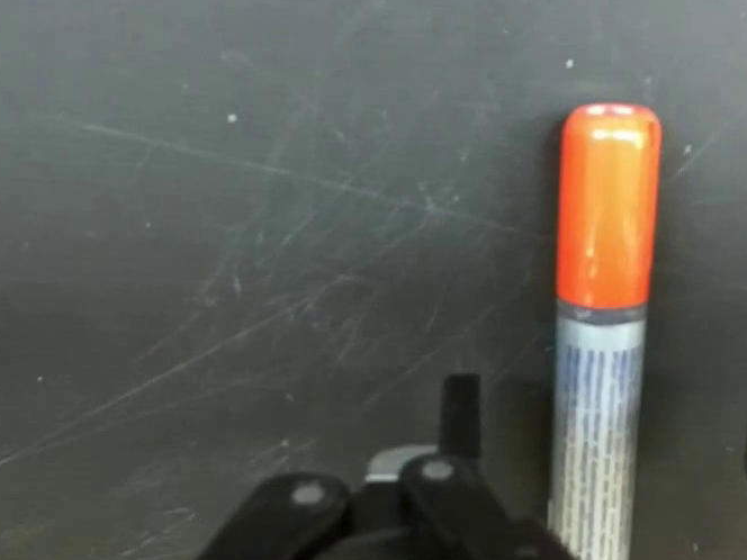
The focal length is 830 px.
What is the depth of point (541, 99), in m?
0.159
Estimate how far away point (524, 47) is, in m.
0.156
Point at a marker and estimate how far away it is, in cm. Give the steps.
Location: (600, 350)
Opposite edges: (554, 349), (644, 353)
Span in pixels = sqrt((644 - 554)**2 + (353 - 349)**2) = 90 px
Real span ~ 1.8 cm
Distance from the camera = focal length * real span / span in pixels = 830 * 1.8 / 90 = 16.6 cm
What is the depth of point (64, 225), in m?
0.167
